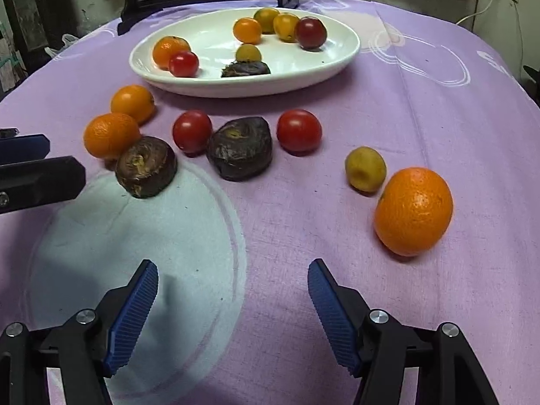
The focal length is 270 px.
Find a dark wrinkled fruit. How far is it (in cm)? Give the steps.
Pixel: (240, 151)
Endpoints: (208, 157), (272, 141)
Size in pixels = sqrt((272 - 208)^2 + (157 - 141)^2) = 66 px
True size ≈ 4.1 cm
Distance = focal length * true size / size in pixels = 270 * 4.1 / 66 = 16.8 cm
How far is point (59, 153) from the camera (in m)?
0.220
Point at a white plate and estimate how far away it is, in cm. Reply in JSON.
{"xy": [288, 76], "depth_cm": 17.9}
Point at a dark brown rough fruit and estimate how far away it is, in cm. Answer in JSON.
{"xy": [248, 66], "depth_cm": 20.2}
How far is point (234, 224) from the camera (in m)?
0.150
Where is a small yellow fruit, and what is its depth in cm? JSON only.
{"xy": [365, 168], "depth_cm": 14.0}
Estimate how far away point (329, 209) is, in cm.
14.8
